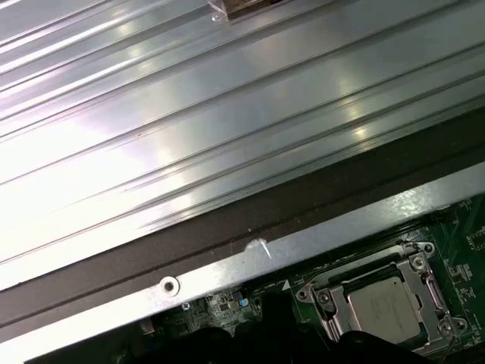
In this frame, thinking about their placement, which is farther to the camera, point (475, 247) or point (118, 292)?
point (475, 247)

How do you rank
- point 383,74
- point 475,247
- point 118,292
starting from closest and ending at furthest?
point 118,292 → point 475,247 → point 383,74

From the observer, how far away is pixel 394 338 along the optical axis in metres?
0.201

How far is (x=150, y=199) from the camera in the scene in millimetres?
249

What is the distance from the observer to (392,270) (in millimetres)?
207

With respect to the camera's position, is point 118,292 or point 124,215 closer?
point 118,292

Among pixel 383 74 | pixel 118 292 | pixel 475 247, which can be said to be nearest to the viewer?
pixel 118 292

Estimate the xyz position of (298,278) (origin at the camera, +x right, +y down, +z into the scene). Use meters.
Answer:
(0.041, 0.065, 0.216)

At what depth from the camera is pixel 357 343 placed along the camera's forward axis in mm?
96

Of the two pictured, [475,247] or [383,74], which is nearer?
[475,247]

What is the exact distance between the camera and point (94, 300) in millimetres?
73

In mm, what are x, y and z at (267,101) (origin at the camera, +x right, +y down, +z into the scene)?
(22, -71, 245)

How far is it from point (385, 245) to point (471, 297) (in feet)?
0.222

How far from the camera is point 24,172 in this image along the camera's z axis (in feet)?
0.846

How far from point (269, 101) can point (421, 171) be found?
7.43 inches

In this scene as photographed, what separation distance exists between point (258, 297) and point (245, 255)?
0.527 ft

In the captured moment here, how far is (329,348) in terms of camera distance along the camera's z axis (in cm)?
9.6

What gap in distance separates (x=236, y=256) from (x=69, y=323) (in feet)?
0.147

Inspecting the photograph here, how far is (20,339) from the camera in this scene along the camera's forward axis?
74mm

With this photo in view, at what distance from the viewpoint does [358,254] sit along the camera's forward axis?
0.698 ft

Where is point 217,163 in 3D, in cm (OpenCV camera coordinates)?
(-1.9, -2.0, 24.6)

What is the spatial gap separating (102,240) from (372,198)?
23.5 centimetres

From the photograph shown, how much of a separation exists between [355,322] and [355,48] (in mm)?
208
